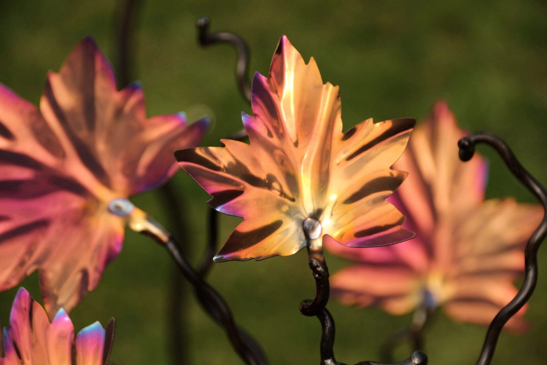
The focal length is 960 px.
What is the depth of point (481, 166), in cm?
49.9
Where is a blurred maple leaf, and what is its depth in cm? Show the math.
Location: (444, 236)
Endpoints: (417, 308), (464, 132)
Apparent size = √((464 - 417)² + (308 - 132)²) = 182 px
Physical size ≈ 9.4 cm
Distance = focal length × physical size / apparent size = 960 × 9.4 / 182 = 49.6 cm
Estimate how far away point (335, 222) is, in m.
0.361
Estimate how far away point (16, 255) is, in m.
0.386
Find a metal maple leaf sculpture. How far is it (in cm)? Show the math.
Location: (303, 169)
Endpoints: (177, 151), (398, 185)
Apparent size = √((398 - 177)² + (185 - 151)²) = 224 px
Physical size ≈ 8.5 cm
Distance = focal length × physical size / apparent size = 960 × 8.5 / 224 = 36.4 cm
